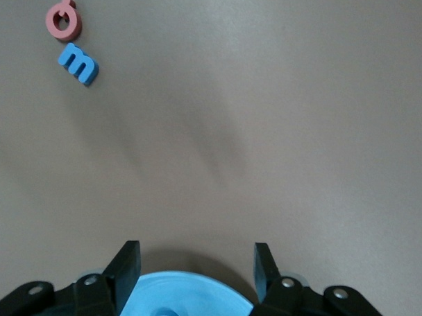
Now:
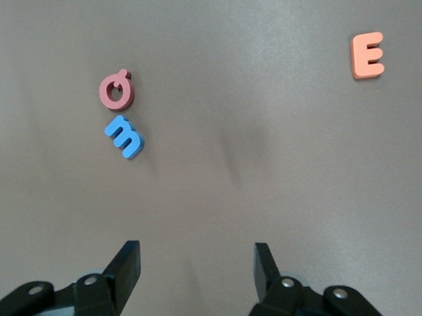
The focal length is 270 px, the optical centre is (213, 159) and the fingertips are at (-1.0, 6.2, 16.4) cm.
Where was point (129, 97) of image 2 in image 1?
[76, 24]
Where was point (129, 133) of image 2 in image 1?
[82, 58]
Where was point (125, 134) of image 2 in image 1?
[79, 59]
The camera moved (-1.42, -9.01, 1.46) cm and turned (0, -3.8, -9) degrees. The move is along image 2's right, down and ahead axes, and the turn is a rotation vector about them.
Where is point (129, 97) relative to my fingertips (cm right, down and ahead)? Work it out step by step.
Match in image 1: (76, 24)
Lens distortion: small
Corrected for the turn = (76, 24) rotated by (0, 3.8, 9) degrees = (120, 10)
Parallax in y = 10 - 97 = -87 px
Pixels from centre = 10 - 159 = -149 px
Depth = (focal length * move down - pixels from centre * move ahead) / parallax = (270 * (-9.01) - (-149) * 1.46) / (-87) = (-2432.7 - (-217.54)) / (-87) = -2215.16 / (-87) = 25.5 cm
Right of the camera = (x - centre x) * depth / focal length = (129 - 213) * 25.5 / 270 = -7.9 cm
Down from the camera = (y - centre y) * depth / focal length = (97 - 159) * 25.5 / 270 = -5.9 cm
Offset = (right, down, depth) - fingertips = (-7.9, -5.9, 25.5) - (-1.0, 6.2, 16.4) = (-6.9, -12.1, 9.1) cm
Between the fingers? no
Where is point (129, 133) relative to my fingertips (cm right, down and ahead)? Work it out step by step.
Match in image 1: (82, 58)
Lens distortion: small
Corrected for the turn = (82, 58) rotated by (0, 3.8, 9) degrees = (120, 43)
Parallax in y = 43 - 133 = -90 px
Pixels from centre = 43 - 159 = -116 px
Depth = (focal length * move down - pixels from centre * move ahead) / parallax = (270 * (-9.01) - (-116) * 1.46) / (-90) = (-2432.7 - (-169.36)) / (-90) = -2263.34 / (-90) = 25.1 cm
Right of the camera = (x - centre x) * depth / focal length = (129 - 213) * 25.1 / 270 = -7.8 cm
Down from the camera = (y - centre y) * depth / focal length = (133 - 159) * 25.1 / 270 = -2.4 cm
Offset = (right, down, depth) - fingertips = (-7.8, -2.4, 25.1) - (-1.0, 6.2, 16.4) = (-6.8, -8.6, 8.7) cm
Between the fingers? no
